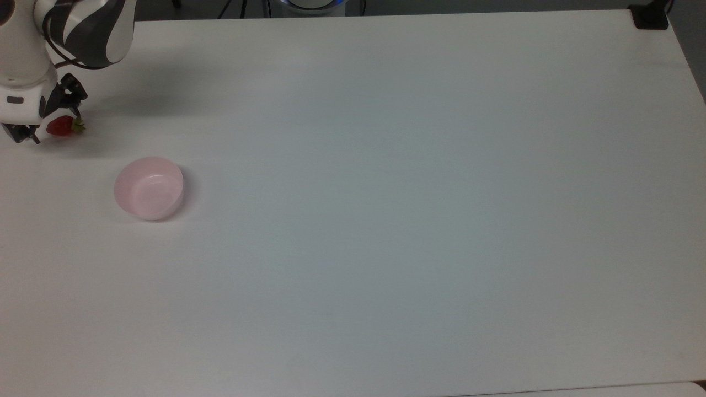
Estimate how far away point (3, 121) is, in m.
0.738
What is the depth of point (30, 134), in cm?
87.9
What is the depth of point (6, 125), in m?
0.822
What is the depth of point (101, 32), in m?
0.695
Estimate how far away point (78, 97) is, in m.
0.918
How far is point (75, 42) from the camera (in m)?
0.698
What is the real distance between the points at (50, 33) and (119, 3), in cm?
11.0
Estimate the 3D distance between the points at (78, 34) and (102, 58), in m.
0.043
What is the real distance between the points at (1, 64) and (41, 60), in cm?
6.2
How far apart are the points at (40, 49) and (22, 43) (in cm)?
4.7
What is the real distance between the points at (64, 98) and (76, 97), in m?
0.025
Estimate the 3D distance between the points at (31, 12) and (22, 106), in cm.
14.0
